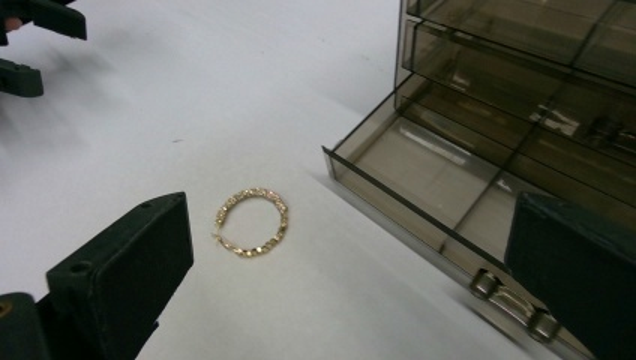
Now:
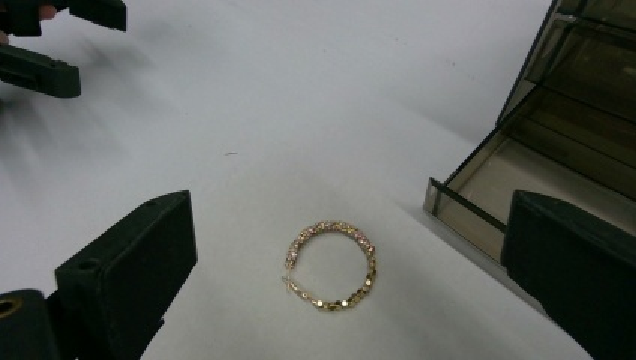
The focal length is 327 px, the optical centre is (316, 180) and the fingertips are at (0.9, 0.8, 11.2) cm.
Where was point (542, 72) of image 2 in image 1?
[410, 61]
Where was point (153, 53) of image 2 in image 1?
[114, 58]
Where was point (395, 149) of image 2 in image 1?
[312, 130]
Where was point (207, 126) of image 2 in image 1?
[158, 119]
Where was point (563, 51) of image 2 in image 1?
[418, 44]
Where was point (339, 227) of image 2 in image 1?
[260, 193]
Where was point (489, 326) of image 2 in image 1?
[370, 260]
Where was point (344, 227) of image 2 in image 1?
[264, 192]
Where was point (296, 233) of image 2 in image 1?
[225, 200]
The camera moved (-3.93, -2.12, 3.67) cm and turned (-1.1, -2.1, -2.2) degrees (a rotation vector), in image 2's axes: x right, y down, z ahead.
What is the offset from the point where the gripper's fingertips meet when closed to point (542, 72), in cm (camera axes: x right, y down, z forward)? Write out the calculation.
Match in image 1: (410, 61)
Lens distortion: small
With the camera's turn undone = (410, 61) rotated by (1.1, 2.1, 2.2) degrees = (429, 56)
Parallax in x = 429 - 542 = -113 px
Pixels from centre = 429 - 316 = 113 px
Depth = (focal length * move right - pixels from centre * move ahead) / parallax = (327 * (-3.93) - 113 * 3.67) / (-113) = (-1285.11 - 414.71) / (-113) = -1699.82 / (-113) = 15.0 cm
Right of the camera = (x - centre x) * depth / focal length = (542 - 316) * 15.0 / 327 = 10.4 cm
Down from the camera = (y - centre y) * depth / focal length = (72 - 180) * 15.0 / 327 = -5.0 cm
Offset = (right, down, depth) - fingertips = (10.4, -5.0, 15.0) - (0.9, 0.8, 11.2) = (9.5, -5.8, 3.8) cm
Between the fingers? no
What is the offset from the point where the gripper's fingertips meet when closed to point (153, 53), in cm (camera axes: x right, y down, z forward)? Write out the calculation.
Match in image 1: (114, 58)
Lens distortion: small, but the point shifts too little to triangulate reliably
Depth by eye ~ 29.1 cm
Right of the camera ~ -14.7 cm
Down from the camera ~ -11.5 cm
Offset = (right, down, depth) - fingertips = (-14.7, -11.5, 29.1) - (0.9, 0.8, 11.2) = (-15.6, -12.3, 17.9) cm
Between the fingers? no
